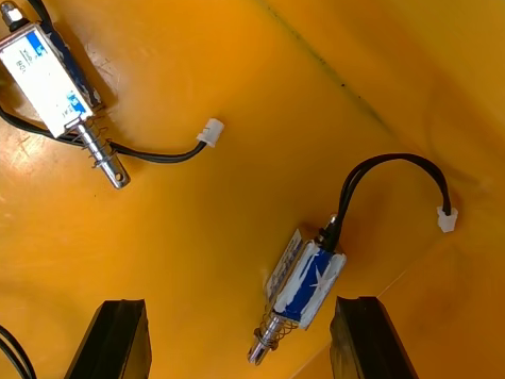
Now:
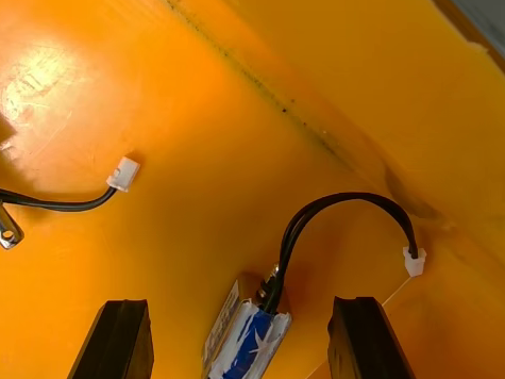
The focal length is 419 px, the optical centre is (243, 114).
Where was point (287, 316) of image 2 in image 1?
[343, 257]
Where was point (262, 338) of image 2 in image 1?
[321, 274]
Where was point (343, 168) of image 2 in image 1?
[390, 136]
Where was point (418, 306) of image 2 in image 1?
[450, 255]
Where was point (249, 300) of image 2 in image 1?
[312, 241]
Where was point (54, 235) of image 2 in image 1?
[148, 184]
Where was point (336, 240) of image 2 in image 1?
[381, 197]
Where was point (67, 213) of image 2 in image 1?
[160, 165]
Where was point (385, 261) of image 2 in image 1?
[422, 218]
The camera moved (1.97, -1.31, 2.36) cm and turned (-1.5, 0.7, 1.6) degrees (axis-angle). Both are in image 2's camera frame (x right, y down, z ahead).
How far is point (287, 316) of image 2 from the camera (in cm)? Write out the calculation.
Match in image 1: (343, 257)
Lens distortion: small
Corrected for the turn = (343, 257) rotated by (1.5, -0.7, -1.6) degrees = (341, 242)
Parallax in y = 242 - 316 = -74 px
Pixels from centre = 242 - 114 = 128 px
Depth = (focal length * move down - pixels from centre * move ahead) / parallax = (419 * (-1.31) - 128 * 2.36) / (-74) = (-548.89 - 302.08) / (-74) = -850.97 / (-74) = 11.5 cm
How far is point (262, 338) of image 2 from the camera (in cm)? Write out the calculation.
Match in image 1: (321, 274)
Lens distortion: small
Corrected for the turn = (321, 274) rotated by (1.5, -0.7, -1.6) degrees = (319, 259)
Parallax in y = 259 - 338 = -79 px
Pixels from centre = 259 - 114 = 145 px
Depth = (focal length * move down - pixels from centre * move ahead) / parallax = (419 * (-1.31) - 145 * 2.36) / (-79) = (-548.89 - 342.2) / (-79) = -891.09 / (-79) = 11.3 cm
